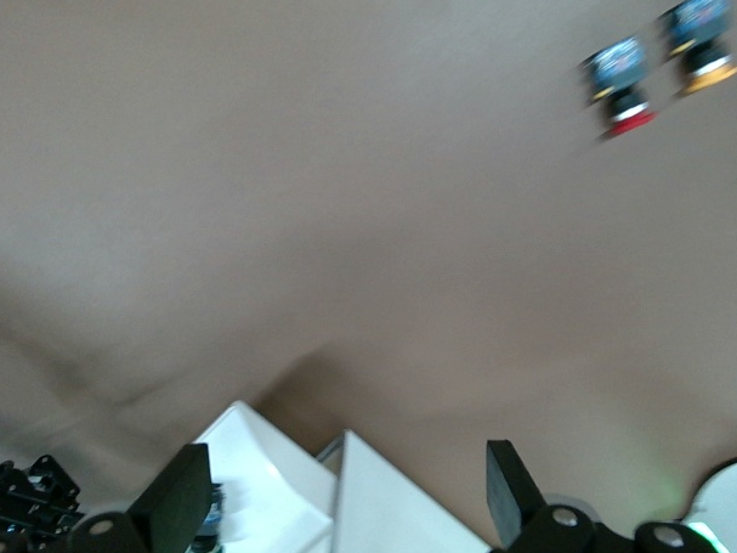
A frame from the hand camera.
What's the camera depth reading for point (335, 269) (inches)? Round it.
Approx. 20 inches.
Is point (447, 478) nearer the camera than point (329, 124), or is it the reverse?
Point (329, 124).
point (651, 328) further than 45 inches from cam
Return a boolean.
False
